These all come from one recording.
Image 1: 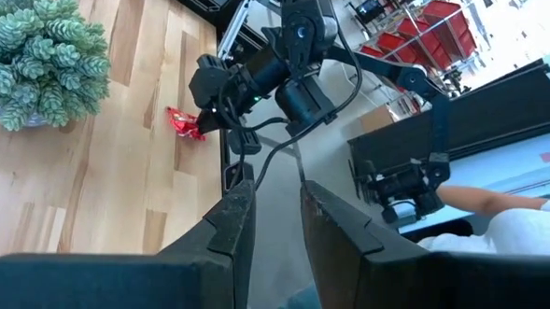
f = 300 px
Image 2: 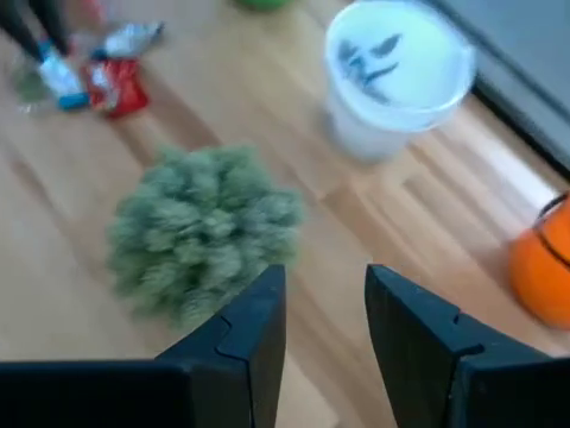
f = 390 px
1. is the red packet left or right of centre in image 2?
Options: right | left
left
